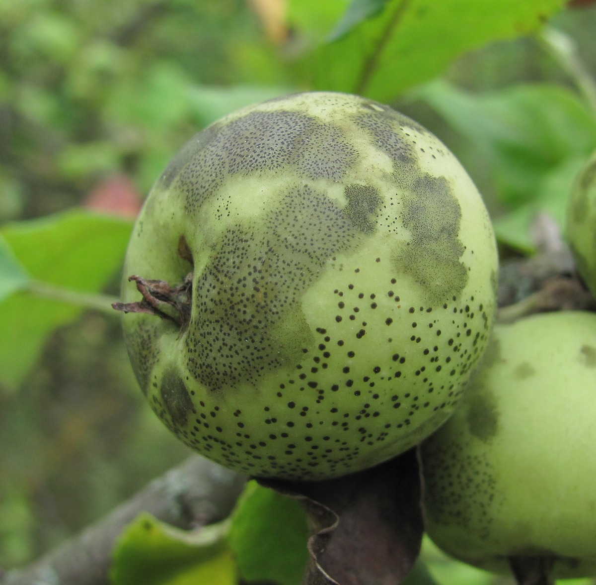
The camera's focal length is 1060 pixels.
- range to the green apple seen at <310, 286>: 0.165 metres
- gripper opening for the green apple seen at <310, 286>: 0.063 metres
